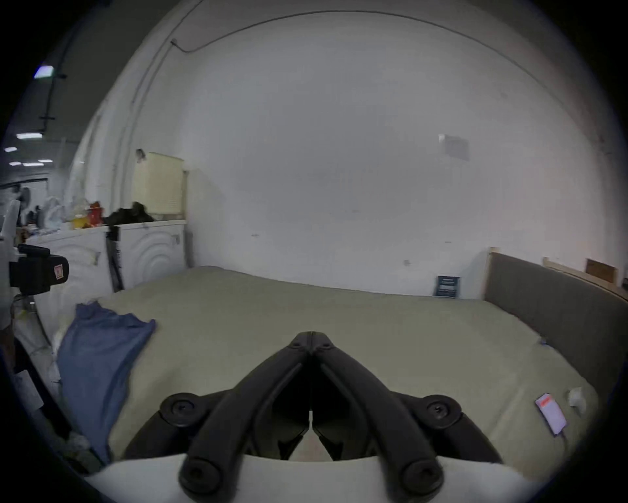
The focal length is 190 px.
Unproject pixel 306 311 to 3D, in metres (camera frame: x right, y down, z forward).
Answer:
(-0.028, 0.240, 0.723)

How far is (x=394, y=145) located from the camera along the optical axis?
0.752 m

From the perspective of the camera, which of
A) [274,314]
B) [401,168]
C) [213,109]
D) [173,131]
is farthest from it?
[173,131]

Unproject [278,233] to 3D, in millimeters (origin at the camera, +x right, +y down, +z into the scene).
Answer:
(-197, -99, 1006)

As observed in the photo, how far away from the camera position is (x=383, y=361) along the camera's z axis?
1.438 ft

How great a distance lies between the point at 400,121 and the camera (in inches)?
28.17

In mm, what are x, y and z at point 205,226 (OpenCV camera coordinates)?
(-765, -183, 1161)

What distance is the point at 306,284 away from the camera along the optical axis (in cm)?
101.1

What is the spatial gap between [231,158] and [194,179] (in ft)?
1.278

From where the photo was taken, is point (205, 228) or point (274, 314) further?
point (205, 228)

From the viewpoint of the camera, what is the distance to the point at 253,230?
3.436ft

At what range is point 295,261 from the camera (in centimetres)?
100.6

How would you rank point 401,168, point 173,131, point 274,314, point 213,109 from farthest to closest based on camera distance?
point 173,131, point 213,109, point 401,168, point 274,314

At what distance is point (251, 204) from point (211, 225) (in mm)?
370

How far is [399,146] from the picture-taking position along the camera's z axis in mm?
747

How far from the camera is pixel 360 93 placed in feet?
2.409

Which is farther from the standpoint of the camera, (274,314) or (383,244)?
(383,244)

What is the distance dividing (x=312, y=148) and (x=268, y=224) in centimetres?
47.8

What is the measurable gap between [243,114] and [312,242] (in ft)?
3.118

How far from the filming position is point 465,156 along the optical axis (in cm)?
65.2

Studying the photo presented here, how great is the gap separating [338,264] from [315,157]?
564mm

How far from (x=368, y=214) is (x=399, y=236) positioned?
184 millimetres

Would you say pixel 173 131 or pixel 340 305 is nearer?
pixel 340 305
